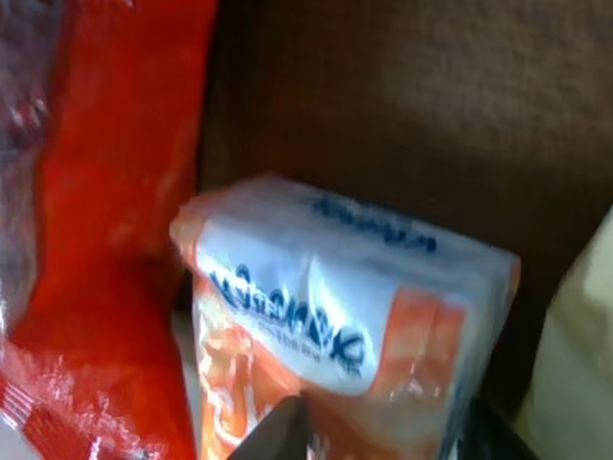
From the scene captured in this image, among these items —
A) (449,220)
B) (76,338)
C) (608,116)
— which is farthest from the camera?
(76,338)

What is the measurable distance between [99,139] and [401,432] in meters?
0.068

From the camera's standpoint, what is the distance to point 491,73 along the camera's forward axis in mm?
79

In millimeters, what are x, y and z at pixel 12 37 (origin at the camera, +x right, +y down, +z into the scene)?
(-44, -30, 88)

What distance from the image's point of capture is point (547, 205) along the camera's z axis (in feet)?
0.262

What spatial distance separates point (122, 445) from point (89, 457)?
0.57 inches

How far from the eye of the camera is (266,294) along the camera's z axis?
81 mm

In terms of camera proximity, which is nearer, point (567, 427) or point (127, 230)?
point (567, 427)

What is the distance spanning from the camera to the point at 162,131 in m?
0.098

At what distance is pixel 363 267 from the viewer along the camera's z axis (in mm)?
75

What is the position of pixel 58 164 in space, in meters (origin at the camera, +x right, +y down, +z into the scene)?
(-0.041, -0.011, 0.096)

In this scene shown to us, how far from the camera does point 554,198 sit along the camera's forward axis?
0.260 ft

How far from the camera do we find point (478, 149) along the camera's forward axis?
84mm

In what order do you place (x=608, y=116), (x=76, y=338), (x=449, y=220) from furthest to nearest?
1. (x=76, y=338)
2. (x=449, y=220)
3. (x=608, y=116)

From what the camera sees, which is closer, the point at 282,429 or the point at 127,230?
the point at 282,429

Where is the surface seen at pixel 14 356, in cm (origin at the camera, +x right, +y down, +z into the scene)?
(-5.9, 2.6, 11.9)

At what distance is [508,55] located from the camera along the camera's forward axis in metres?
0.077

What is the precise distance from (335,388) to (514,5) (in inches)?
2.43

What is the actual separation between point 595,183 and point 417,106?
0.031 m

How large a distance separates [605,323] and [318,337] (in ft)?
0.145

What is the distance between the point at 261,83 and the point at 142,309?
0.171 feet

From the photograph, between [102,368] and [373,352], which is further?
[102,368]

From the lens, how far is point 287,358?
8.3 cm
